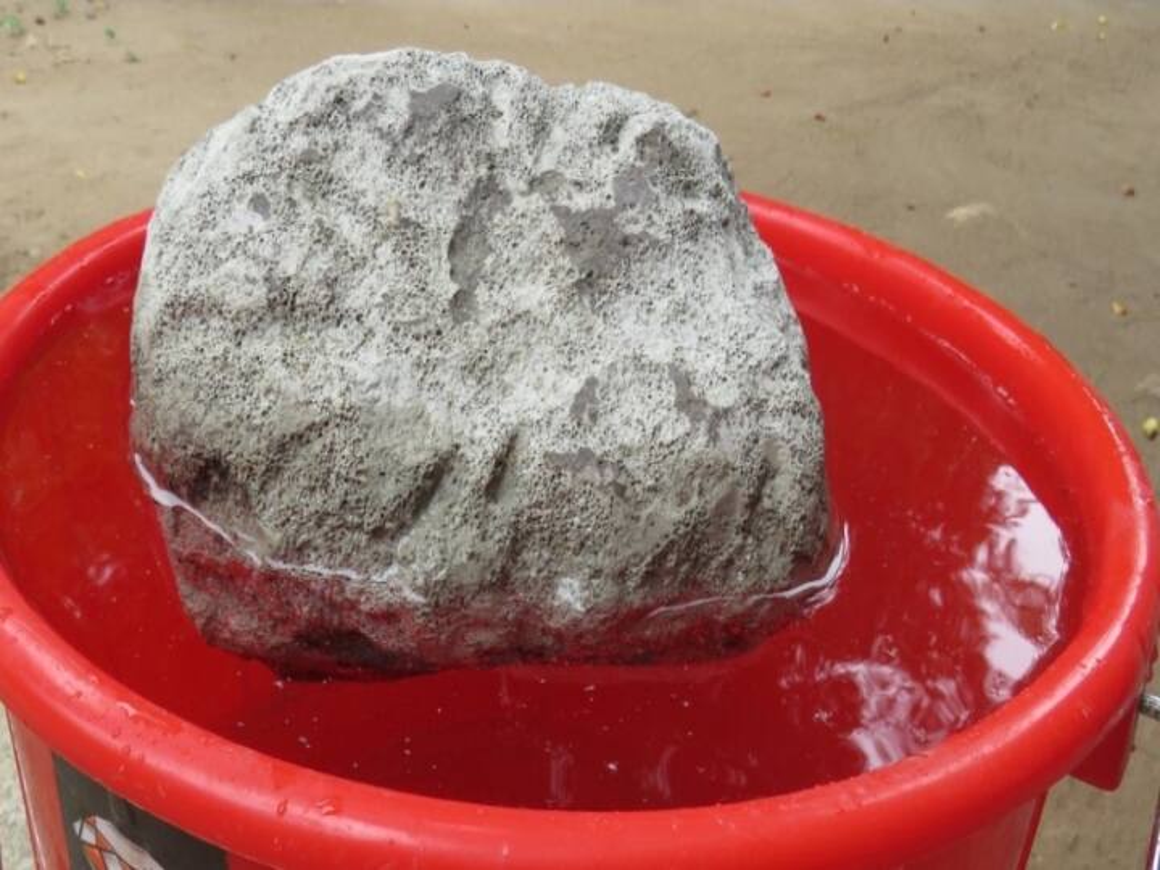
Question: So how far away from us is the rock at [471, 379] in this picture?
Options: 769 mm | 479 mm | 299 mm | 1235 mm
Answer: 769 mm

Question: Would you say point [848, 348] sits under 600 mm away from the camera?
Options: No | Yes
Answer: No

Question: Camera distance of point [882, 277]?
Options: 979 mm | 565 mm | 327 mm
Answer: 979 mm

